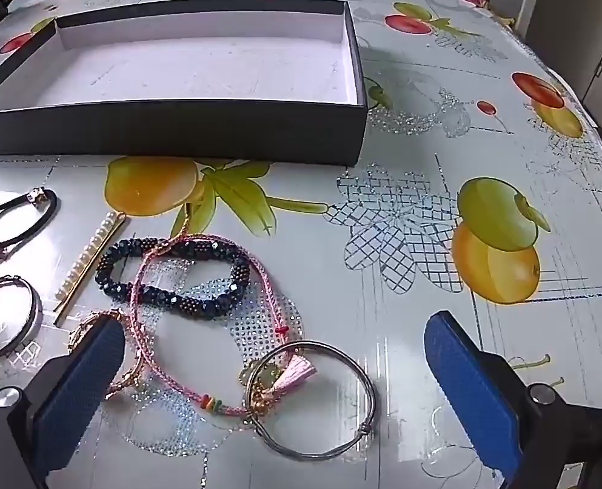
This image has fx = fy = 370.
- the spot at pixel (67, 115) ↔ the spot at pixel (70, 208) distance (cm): 5
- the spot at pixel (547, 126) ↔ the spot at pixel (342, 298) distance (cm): 24
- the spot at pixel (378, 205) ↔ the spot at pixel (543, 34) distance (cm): 210
